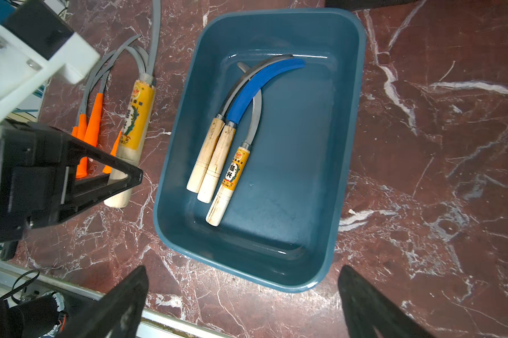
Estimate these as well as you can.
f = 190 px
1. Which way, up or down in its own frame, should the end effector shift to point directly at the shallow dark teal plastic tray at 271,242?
Shift down.
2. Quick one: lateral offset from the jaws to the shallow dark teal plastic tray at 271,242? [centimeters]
Roughly 4.6 centimeters right.
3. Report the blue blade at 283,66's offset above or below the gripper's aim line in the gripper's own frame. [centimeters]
The gripper should go 8.5 centimeters up.
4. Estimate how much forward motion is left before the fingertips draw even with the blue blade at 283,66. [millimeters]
310 millimeters or so.
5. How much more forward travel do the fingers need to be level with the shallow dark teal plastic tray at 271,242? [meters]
I'd say 0.154 meters.
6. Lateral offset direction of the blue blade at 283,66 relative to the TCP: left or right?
For the blue blade at 283,66, it's right.
